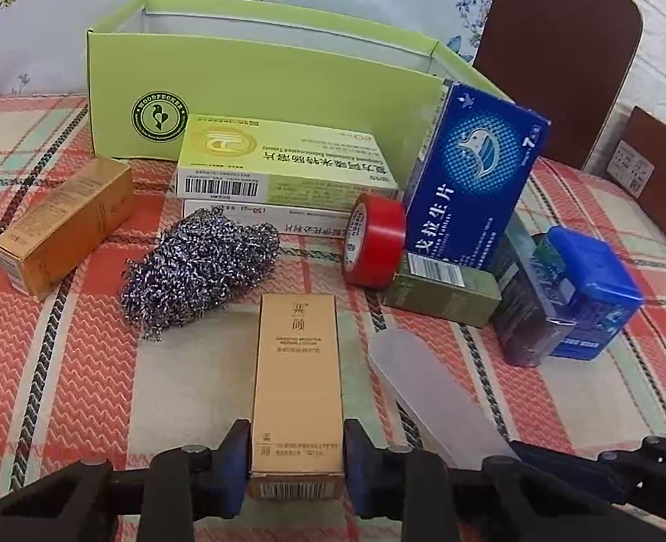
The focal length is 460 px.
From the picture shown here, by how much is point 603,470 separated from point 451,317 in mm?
116

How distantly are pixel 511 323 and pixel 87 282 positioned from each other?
0.714 ft

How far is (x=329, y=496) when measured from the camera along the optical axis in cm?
12.9

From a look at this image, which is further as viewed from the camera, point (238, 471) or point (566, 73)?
point (566, 73)

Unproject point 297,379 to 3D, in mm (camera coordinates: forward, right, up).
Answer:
(147, -11, -35)

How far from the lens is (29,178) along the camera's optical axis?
0.241m

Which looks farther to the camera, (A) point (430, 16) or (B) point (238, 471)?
(A) point (430, 16)

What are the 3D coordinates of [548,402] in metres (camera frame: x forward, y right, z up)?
(0.217, 0.116, -0.066)

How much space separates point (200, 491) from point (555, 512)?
0.249 feet

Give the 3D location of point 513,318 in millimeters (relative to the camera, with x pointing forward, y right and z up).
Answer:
(233, 97, -24)

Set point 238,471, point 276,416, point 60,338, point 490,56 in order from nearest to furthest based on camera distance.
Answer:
point 238,471 < point 276,416 < point 60,338 < point 490,56

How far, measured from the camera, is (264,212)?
9.71 inches

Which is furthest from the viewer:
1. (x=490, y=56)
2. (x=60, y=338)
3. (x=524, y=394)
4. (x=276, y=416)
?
(x=490, y=56)

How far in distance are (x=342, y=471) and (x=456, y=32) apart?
0.425 metres

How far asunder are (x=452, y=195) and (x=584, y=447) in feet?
0.487

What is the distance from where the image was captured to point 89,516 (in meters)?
0.064

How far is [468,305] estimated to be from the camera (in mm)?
234

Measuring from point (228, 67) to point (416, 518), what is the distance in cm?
25.3

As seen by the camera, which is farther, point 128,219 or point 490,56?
point 490,56

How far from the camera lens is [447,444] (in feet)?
0.535

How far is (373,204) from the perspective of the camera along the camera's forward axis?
22.2 cm

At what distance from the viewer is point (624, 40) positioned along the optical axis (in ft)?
1.367

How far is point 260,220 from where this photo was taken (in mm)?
249
